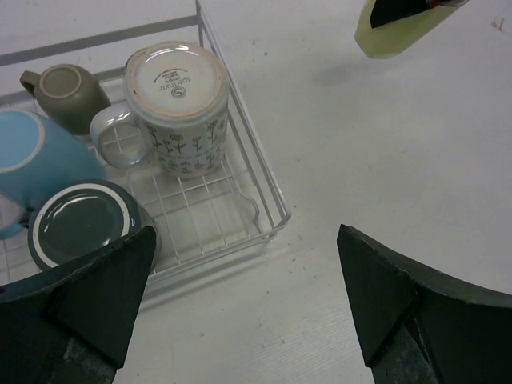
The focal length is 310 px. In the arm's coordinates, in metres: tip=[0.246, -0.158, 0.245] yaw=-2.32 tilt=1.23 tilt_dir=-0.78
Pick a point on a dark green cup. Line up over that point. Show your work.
Dark green cup: at (80, 224)
Where the gripper would land: (230, 290)
Error right in the image ≈ -0.122 m
Error up in the image ≈ 0.036 m
Image right, in the arm's axes = (cos(yaw), sin(yaw)) = (cos(-2.32), sin(-2.32)) = (-0.681, -0.732)
Image up, in the arm's axes = (-sin(yaw), cos(yaw)) = (0.732, -0.681)
Move = error right * image right + error up * image up = -0.122 * (-0.681, -0.732) + 0.036 * (0.732, -0.681) = (0.109, 0.065) m
Target = tip + move = (0.246, -0.158) + (0.109, 0.065) = (0.355, -0.093) m
Distance to move = sqrt(0.109^2 + 0.065^2) = 0.127 m
Lined up to begin with (within 0.02 m)? 0.127 >= 0.02, so no
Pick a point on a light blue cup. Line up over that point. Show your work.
Light blue cup: at (32, 160)
Where the gripper would land: (230, 290)
Error right in the image ≈ -0.159 m
Error up in the image ≈ 0.080 m
Image right, in the arm's axes = (cos(yaw), sin(yaw)) = (cos(-2.32), sin(-2.32)) = (-0.681, -0.732)
Image up, in the arm's axes = (-sin(yaw), cos(yaw)) = (0.732, -0.681)
Move = error right * image right + error up * image up = -0.159 * (-0.681, -0.732) + 0.080 * (0.732, -0.681) = (0.167, 0.062) m
Target = tip + move = (0.246, -0.158) + (0.167, 0.062) = (0.413, -0.096) m
Distance to move = sqrt(0.167^2 + 0.062^2) = 0.178 m
Lined up to begin with (within 0.02 m)? 0.178 >= 0.02, so no
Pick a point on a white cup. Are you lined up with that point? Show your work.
White cup: at (176, 88)
Where the gripper would land: (230, 290)
Error right in the image ≈ -0.054 m
Error up in the image ≈ 0.143 m
Image right, in the arm's axes = (cos(yaw), sin(yaw)) = (cos(-2.32), sin(-2.32)) = (-0.681, -0.732)
Image up, in the arm's axes = (-sin(yaw), cos(yaw)) = (0.732, -0.681)
Move = error right * image right + error up * image up = -0.054 * (-0.681, -0.732) + 0.143 * (0.732, -0.681) = (0.141, -0.058) m
Target = tip + move = (0.246, -0.158) + (0.141, -0.058) = (0.387, -0.216) m
Distance to move = sqrt(0.141^2 + (-0.058)^2) = 0.152 m
Lined up (within 0.02 m)? 0.152 >= 0.02, so no
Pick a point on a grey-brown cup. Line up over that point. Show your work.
Grey-brown cup: at (68, 92)
Where the gripper would land: (230, 290)
Error right in the image ≈ -0.173 m
Error up in the image ≈ 0.178 m
Image right, in the arm's axes = (cos(yaw), sin(yaw)) = (cos(-2.32), sin(-2.32)) = (-0.681, -0.732)
Image up, in the arm's axes = (-sin(yaw), cos(yaw)) = (0.732, -0.681)
Move = error right * image right + error up * image up = -0.173 * (-0.681, -0.732) + 0.178 * (0.732, -0.681) = (0.248, 0.005) m
Target = tip + move = (0.246, -0.158) + (0.248, 0.005) = (0.494, -0.153) m
Distance to move = sqrt(0.248^2 + 0.005^2) = 0.248 m
Lined up to begin with (within 0.02 m)? 0.248 >= 0.02, so no
